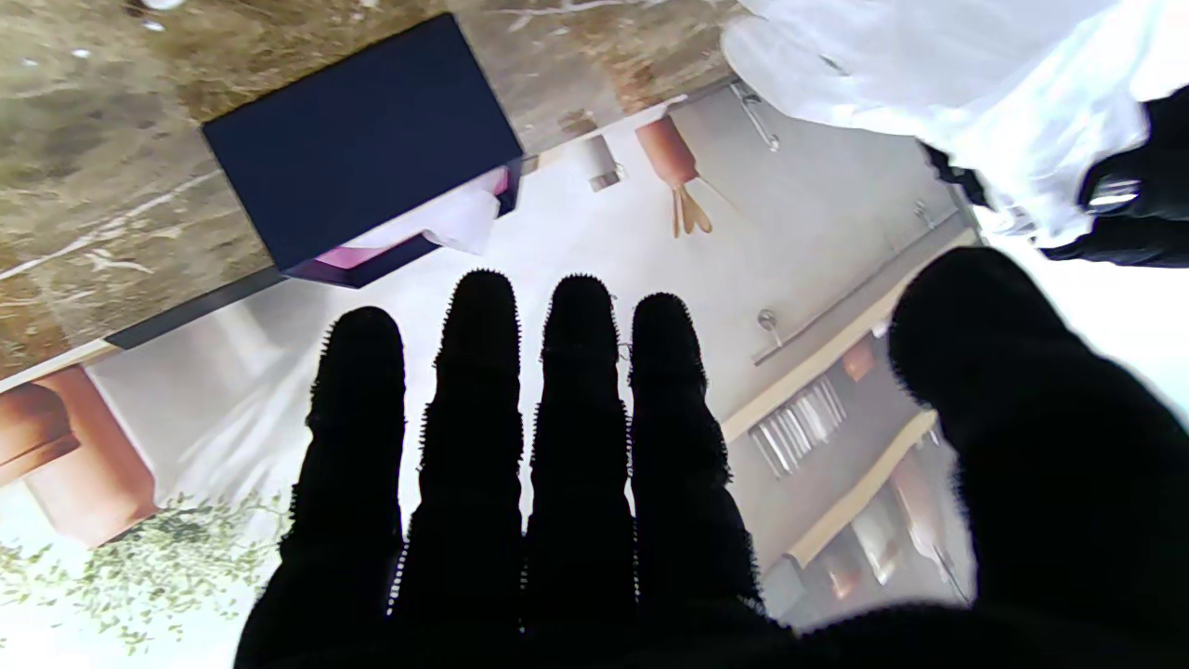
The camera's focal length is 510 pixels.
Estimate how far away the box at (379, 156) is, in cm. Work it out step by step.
True size ~ 12.4 cm
Endpoints: (251, 221), (495, 98)
Size in the image = sqrt((495 - 251)**2 + (221 - 98)**2) = 273 px
Depth = focal length * true size / size in the image = 510 * 12.4 / 273 = 23.2 cm
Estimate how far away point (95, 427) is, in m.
0.462
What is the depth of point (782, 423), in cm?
73.9
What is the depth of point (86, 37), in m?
0.156
